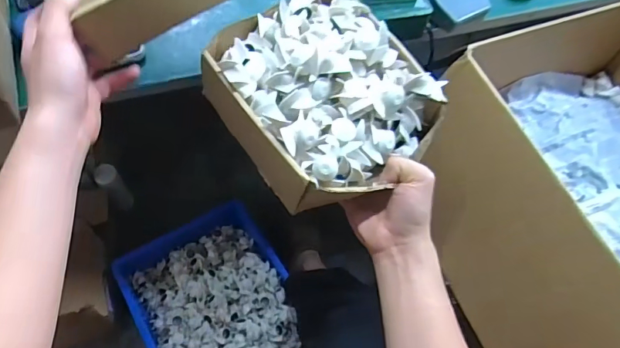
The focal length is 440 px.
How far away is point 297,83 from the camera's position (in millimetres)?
441

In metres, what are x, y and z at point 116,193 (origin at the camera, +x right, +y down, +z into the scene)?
(-0.540, 0.054, 1.168)

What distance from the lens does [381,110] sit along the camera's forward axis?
44.7 centimetres

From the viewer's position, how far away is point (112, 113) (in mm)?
1127

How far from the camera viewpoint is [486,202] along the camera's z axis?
56.5 centimetres

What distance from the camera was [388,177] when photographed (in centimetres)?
44.6

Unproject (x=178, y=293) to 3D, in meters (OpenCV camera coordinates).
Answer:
(-0.318, 0.288, 1.013)

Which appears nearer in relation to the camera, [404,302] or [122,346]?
[404,302]

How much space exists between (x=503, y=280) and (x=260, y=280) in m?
0.573

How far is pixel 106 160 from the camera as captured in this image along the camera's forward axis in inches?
45.50

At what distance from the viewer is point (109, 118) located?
3.716ft

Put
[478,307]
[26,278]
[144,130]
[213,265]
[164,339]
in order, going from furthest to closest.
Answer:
[144,130]
[213,265]
[164,339]
[478,307]
[26,278]

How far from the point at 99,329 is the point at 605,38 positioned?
4.023 feet

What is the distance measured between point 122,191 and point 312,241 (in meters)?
0.546

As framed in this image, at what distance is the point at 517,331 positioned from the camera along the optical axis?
1.781 feet

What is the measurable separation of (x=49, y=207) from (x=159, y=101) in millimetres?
873

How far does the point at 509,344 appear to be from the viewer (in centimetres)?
55.2

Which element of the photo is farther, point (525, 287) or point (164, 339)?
point (164, 339)

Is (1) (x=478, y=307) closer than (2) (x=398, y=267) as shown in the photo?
No

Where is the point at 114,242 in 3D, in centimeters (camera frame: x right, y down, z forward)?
(-54.6, 19.1, 116.5)

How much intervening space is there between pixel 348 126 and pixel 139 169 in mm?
897

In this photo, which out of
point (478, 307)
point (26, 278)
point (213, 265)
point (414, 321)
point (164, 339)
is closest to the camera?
point (26, 278)

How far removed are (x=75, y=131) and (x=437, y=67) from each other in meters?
0.523
